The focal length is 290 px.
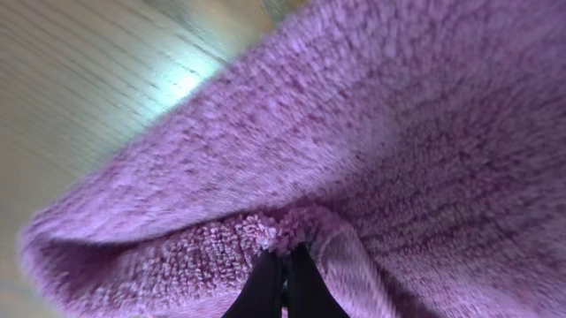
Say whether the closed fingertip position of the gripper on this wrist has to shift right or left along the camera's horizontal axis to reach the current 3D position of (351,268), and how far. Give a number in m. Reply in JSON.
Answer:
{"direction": "right", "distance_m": 0.026}

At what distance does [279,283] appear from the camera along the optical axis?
0.08m

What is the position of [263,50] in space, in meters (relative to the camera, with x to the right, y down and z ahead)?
(-0.005, -0.031, 0.083)

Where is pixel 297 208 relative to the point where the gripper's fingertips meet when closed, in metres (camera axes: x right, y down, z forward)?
(0.006, -0.016, 0.009)

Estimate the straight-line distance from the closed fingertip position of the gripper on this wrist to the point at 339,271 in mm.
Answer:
25

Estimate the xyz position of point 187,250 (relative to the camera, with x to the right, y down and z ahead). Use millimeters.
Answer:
(-38, 38, 118)

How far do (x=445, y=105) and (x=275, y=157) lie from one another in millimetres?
54

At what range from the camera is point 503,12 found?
0.07m

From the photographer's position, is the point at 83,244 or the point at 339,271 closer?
the point at 339,271

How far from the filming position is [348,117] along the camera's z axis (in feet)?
0.29

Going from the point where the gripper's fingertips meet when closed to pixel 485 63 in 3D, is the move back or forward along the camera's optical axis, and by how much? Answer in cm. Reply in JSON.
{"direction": "back", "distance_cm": 1.9}

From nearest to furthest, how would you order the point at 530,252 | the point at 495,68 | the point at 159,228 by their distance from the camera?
the point at 495,68 < the point at 530,252 < the point at 159,228

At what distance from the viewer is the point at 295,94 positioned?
8.7cm

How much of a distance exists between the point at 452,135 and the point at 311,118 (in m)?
0.04

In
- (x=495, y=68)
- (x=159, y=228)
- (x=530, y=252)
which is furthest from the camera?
(x=159, y=228)

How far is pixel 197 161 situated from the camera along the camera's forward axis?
0.336 feet

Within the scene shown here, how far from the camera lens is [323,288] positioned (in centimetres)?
6.3

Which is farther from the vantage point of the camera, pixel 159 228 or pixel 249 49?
pixel 159 228

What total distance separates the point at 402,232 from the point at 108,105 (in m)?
0.12

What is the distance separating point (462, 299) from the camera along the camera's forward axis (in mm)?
110

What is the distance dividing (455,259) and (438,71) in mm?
69

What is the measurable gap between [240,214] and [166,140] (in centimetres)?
3.9

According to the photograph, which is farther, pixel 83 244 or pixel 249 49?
pixel 83 244

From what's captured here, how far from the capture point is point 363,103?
0.281 ft

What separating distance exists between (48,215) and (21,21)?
0.08m

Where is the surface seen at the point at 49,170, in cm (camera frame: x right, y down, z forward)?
(-10.2, 0.6, 12.5)

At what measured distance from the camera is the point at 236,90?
0.09 meters
